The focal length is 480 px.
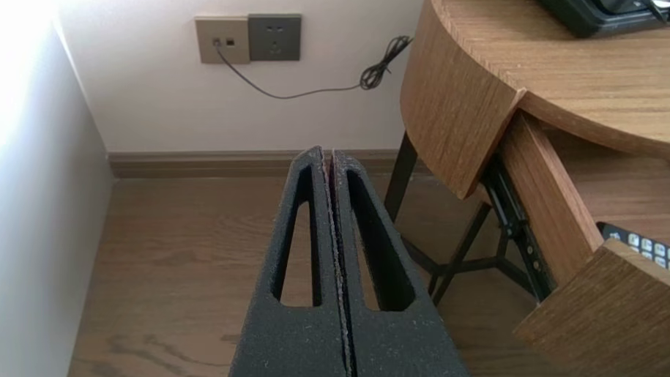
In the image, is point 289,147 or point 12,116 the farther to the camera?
point 289,147

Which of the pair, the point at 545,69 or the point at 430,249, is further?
the point at 430,249

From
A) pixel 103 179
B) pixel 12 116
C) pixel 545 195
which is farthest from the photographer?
pixel 103 179

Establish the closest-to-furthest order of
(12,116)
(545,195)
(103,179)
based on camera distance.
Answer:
(545,195) < (12,116) < (103,179)

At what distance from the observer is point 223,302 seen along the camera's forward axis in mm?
841

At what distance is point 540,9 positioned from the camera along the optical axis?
49.0cm

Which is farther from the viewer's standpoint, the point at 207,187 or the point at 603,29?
the point at 207,187

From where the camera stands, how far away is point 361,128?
3.222 feet

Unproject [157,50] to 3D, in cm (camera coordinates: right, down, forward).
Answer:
(-30.0, -23.1, 76.4)

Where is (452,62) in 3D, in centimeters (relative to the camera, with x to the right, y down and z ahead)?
(10.6, -11.6, 44.8)

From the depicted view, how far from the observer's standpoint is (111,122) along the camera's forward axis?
0.88 m

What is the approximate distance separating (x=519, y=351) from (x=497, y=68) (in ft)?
1.98

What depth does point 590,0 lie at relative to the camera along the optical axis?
0.44 m

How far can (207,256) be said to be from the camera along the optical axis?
2.949 ft

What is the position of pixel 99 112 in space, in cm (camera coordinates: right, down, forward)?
(-45.0, -14.4, 85.5)

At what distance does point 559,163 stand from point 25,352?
2.267ft

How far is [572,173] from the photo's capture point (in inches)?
19.27

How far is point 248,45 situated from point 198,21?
0.09m

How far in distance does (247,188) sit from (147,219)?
8.59 inches

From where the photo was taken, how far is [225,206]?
978mm

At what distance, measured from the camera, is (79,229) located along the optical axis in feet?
2.60

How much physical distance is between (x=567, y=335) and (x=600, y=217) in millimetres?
133

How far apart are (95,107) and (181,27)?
0.25 m
